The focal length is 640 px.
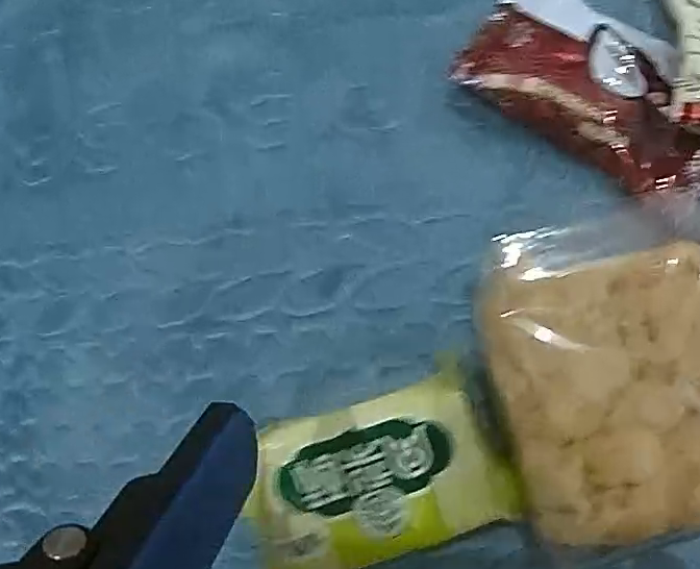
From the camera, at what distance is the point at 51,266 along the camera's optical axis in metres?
0.217

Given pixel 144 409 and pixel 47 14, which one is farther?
pixel 47 14

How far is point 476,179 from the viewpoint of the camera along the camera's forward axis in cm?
20.5

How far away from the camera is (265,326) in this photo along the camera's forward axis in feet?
0.667

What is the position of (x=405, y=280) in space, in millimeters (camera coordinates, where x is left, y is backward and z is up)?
(-17, -201, 1)

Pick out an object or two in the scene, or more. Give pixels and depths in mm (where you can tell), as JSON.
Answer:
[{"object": "blue textured cloth", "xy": [90, 118], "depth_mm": 231}, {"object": "green packet", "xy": [371, 477]}, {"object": "clear puffed-snack bag", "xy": [610, 389]}]

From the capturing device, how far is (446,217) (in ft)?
0.668

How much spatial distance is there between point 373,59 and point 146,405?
0.464 feet

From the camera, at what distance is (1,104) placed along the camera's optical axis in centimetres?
23.9

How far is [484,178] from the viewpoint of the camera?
0.205 m

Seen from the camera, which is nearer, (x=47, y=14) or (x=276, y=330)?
(x=276, y=330)

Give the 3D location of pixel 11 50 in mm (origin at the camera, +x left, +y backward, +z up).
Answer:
(157, -246, 98)

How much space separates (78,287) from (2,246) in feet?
0.137

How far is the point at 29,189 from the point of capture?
0.741 feet

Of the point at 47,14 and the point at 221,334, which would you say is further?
the point at 47,14

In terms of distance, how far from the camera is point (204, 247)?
21.2 centimetres

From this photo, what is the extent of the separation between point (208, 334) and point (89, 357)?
0.147 feet

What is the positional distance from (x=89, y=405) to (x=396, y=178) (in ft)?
0.421
